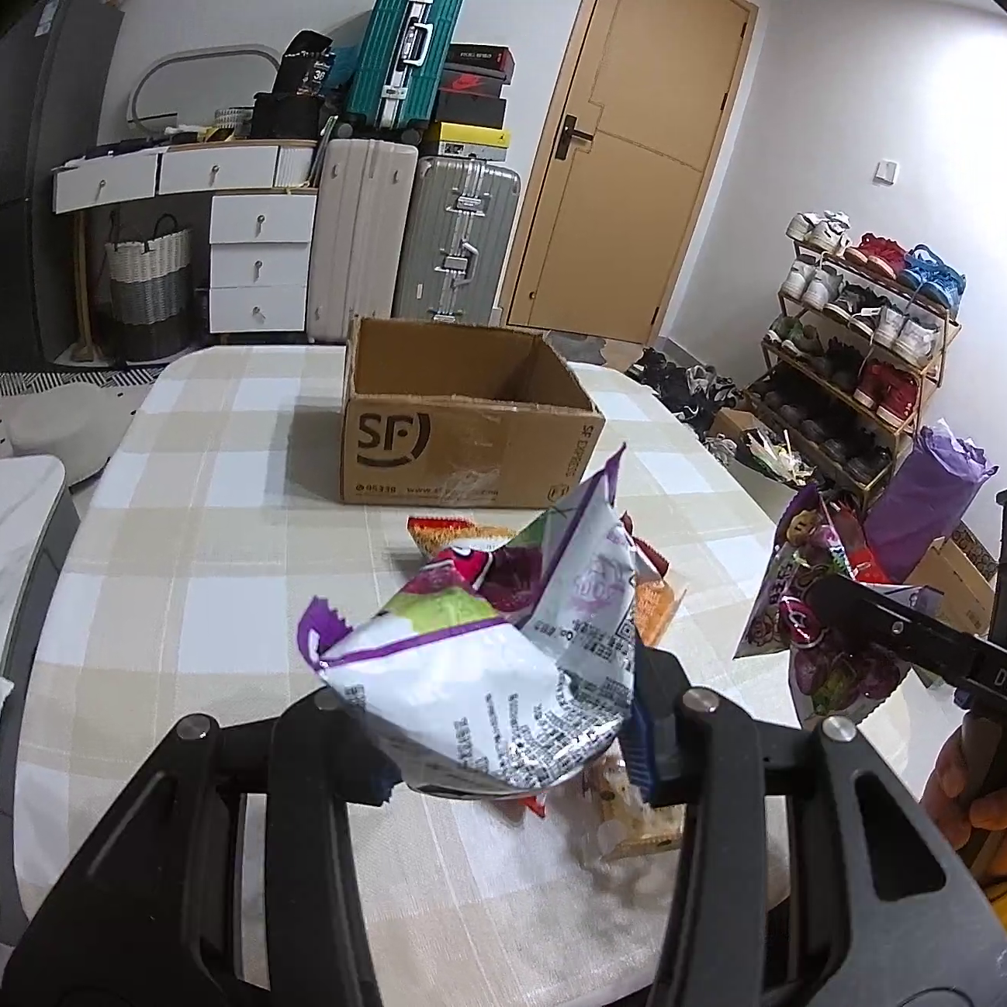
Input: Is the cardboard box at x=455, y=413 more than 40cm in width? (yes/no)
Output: No.
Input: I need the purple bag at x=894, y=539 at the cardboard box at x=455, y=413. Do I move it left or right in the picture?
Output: left
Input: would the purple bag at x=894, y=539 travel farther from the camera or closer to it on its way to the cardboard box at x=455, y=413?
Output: closer
